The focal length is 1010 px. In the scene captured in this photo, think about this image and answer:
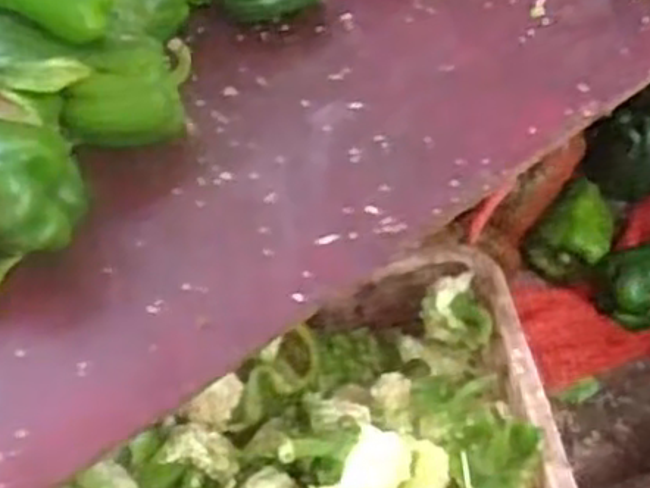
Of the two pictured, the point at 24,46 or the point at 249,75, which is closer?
the point at 24,46

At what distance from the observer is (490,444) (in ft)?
2.17

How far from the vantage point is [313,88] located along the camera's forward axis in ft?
2.56

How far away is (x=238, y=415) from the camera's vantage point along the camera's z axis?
27.78 inches

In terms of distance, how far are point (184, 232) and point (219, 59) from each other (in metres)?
0.18

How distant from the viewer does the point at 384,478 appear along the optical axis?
1.962 feet

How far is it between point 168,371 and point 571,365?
0.50 m

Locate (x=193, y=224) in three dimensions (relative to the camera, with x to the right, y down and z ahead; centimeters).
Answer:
(-9.1, -1.3, 69.3)

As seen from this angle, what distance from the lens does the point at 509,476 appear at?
0.65 metres

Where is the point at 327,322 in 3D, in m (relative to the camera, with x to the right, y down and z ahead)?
(0.002, 0.062, 0.786)

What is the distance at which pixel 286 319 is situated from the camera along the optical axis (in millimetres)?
649

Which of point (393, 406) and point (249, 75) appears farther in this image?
point (249, 75)

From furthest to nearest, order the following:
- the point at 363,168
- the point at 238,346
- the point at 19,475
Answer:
the point at 363,168
the point at 238,346
the point at 19,475

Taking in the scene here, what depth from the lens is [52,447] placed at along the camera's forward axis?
0.58 m

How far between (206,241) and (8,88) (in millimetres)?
166

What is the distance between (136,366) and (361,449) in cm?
14.9

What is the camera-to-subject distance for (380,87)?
0.78 meters

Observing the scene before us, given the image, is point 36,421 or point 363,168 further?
point 363,168

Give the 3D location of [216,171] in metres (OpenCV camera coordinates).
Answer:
(-0.077, -0.052, 0.722)

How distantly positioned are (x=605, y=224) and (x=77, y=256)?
0.61 m

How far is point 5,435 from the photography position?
0.59 m

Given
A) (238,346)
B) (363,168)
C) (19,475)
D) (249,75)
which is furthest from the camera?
(249,75)

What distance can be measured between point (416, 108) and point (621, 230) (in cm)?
41.3
